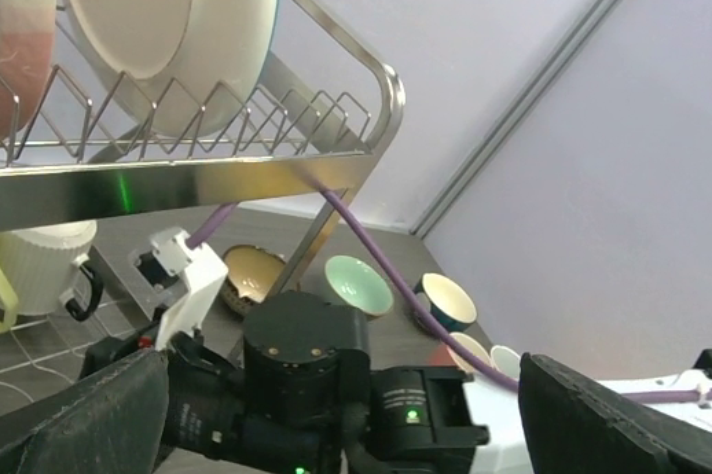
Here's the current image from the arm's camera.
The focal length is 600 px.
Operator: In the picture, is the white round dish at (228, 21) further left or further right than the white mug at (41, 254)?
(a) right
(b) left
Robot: a
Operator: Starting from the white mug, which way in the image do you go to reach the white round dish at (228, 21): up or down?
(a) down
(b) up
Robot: b
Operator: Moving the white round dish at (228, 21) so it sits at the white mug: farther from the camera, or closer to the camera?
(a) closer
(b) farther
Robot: b
